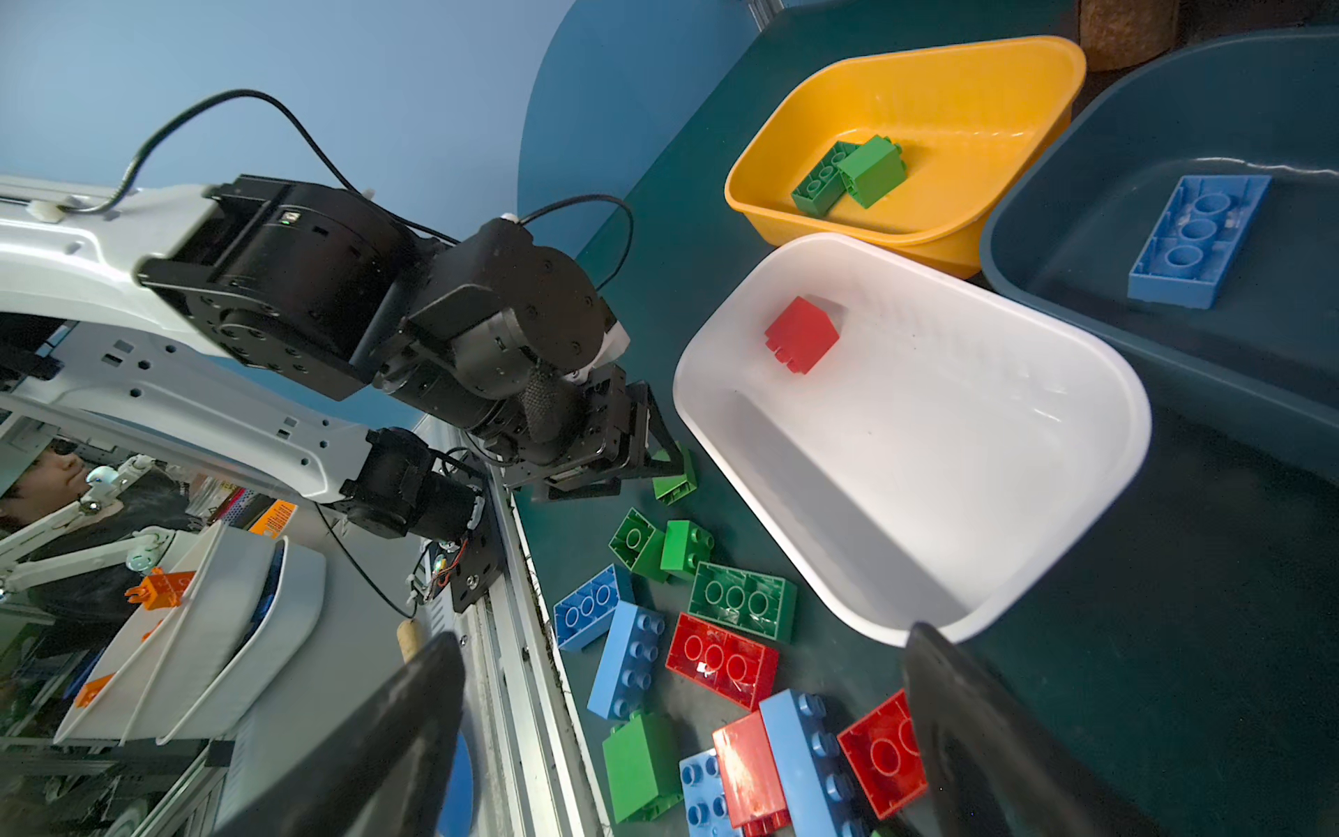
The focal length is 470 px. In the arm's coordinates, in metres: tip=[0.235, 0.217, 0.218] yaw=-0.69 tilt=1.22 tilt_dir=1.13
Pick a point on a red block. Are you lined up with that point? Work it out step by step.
Red block: at (881, 748)
Where the gripper would land if lowered straight down: (896, 725)
Offset right in the picture: about -0.009 m
Offset up in the picture: about -0.008 m
Picture right, in the arm's axes = (cos(yaw), sin(yaw)) = (cos(-0.69), sin(-0.69)) = (0.771, -0.637)
Picture up, in the arm's axes = (-sin(yaw), cos(yaw)) = (0.637, 0.771)
Move = offset right * picture right + offset up * picture up = -0.009 * (0.771, -0.637) + (-0.008) * (0.637, 0.771) = (-0.012, 0.000) m
New position = tip + move = (0.235, 0.217) + (-0.012, 0.000) = (0.223, 0.217) m
Distance to move = sqrt((-0.012)^2 + 0.000^2) = 0.012 m
Lined up (within 0.02 m)? 0.012 < 0.02, so yes
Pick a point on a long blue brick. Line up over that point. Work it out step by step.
Long blue brick: at (806, 751)
Where the gripper would land if lowered straight down: (896, 725)
Offset right in the picture: about -0.040 m
Offset up in the picture: about -0.008 m
Picture right, in the arm's axes = (cos(yaw), sin(yaw)) = (cos(-0.69), sin(-0.69)) = (0.771, -0.637)
Picture up, in the arm's axes = (-sin(yaw), cos(yaw)) = (0.637, 0.771)
Move = offset right * picture right + offset up * picture up = -0.040 * (0.771, -0.637) + (-0.008) * (0.637, 0.771) = (-0.036, 0.019) m
New position = tip + move = (0.235, 0.217) + (-0.036, 0.019) = (0.199, 0.236) m
Distance to move = sqrt((-0.036)^2 + 0.019^2) = 0.041 m
Lined up to begin with (within 0.02 m)? 0.041 >= 0.02, so no
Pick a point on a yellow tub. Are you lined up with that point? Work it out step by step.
Yellow tub: at (969, 106)
Where the gripper would land if lowered straight down: (896, 725)
Offset right in the picture: about 0.165 m
Offset up in the picture: about 0.363 m
Picture right, in the arm's axes = (cos(yaw), sin(yaw)) = (cos(-0.69), sin(-0.69)) = (0.771, -0.637)
Picture up, in the arm's axes = (-sin(yaw), cos(yaw)) = (0.637, 0.771)
Move = offset right * picture right + offset up * picture up = 0.165 * (0.771, -0.637) + 0.363 * (0.637, 0.771) = (0.358, 0.175) m
New position = tip + move = (0.235, 0.217) + (0.358, 0.175) = (0.593, 0.392) m
Distance to move = sqrt(0.358^2 + 0.175^2) = 0.398 m
Lined up (within 0.02 m)? 0.398 >= 0.02, so no
